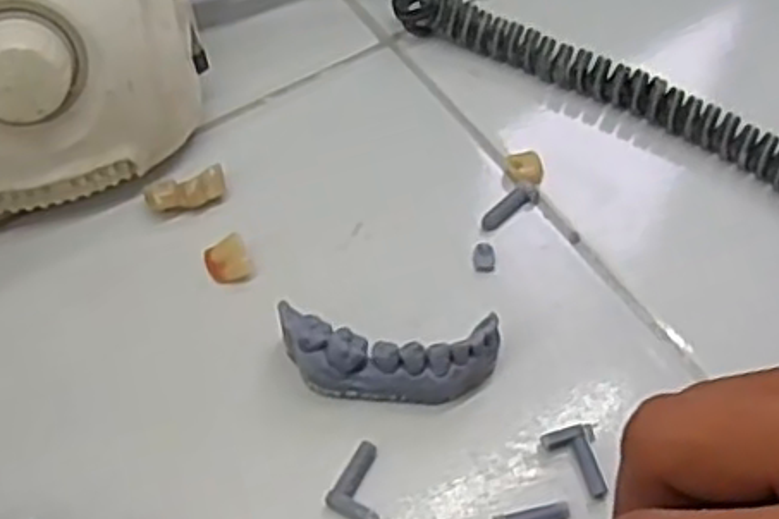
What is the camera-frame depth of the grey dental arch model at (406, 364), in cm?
28.8
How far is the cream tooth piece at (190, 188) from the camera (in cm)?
32.6
